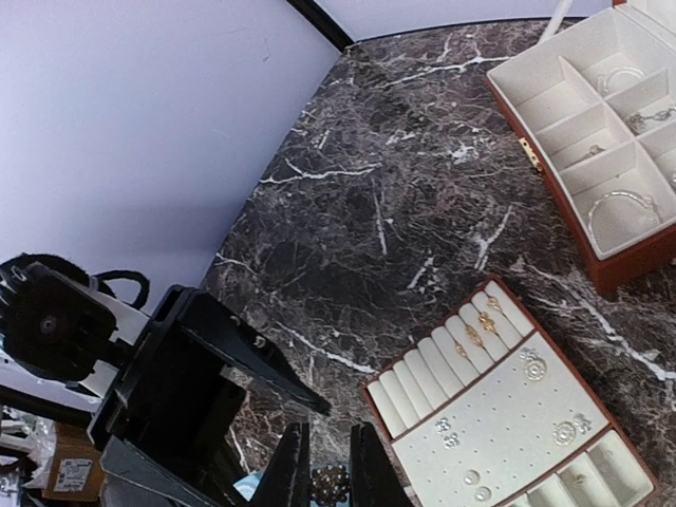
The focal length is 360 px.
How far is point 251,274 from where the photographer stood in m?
0.555

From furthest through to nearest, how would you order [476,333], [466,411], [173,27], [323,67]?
[323,67] > [173,27] > [476,333] > [466,411]

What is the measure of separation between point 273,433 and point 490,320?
0.281 metres

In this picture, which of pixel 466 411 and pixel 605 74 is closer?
pixel 466 411

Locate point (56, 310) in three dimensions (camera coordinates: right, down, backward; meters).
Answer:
(-0.105, 0.021, -0.111)

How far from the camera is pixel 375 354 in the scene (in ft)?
1.137

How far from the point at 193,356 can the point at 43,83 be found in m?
0.580

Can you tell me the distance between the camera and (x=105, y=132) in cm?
51.7

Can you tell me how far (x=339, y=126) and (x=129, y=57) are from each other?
39.2cm

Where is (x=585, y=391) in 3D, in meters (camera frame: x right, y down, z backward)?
(0.173, 0.092, -0.188)

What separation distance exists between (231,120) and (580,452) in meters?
0.706

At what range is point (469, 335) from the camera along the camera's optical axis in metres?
0.267

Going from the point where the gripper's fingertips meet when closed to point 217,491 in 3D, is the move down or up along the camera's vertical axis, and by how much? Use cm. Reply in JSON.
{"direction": "down", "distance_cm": 5.4}

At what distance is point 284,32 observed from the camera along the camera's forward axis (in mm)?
649

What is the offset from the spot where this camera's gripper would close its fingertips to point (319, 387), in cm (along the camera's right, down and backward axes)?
(-0.9, 9.1, -28.0)

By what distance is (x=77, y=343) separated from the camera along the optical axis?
12.4 cm

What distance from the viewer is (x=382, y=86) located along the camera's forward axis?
1.733 ft

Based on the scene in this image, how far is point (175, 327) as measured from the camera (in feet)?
0.533

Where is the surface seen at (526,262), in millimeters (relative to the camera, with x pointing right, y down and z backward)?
(170, 7, -278)

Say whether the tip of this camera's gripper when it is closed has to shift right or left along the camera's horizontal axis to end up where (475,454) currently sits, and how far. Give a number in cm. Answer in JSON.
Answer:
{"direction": "right", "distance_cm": 10.7}

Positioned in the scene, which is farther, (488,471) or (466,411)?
(466,411)

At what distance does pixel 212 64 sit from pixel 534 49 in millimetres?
547

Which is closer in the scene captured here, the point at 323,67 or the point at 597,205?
the point at 597,205

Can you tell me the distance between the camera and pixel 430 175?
0.391 m

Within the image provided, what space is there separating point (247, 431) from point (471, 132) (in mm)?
453

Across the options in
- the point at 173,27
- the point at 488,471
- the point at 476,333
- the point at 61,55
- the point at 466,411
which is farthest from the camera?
the point at 173,27

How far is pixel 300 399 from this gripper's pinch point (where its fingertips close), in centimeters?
3.9
